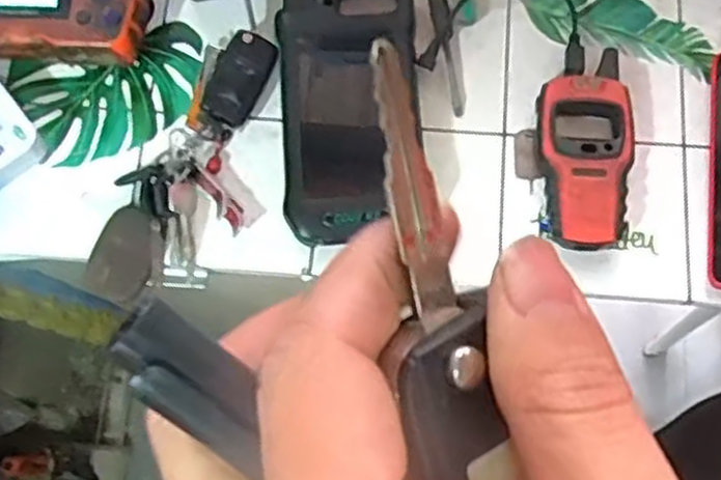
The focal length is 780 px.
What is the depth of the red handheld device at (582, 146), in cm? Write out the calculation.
Endpoints: (581, 46), (557, 244)
Real size ≈ 12.8 cm
Size in pixels = √((581 - 557)² + (244 - 46)²) = 199 px
Depth = focal length · real size / size in pixels = 780 · 12.8 / 199 = 50.2 cm
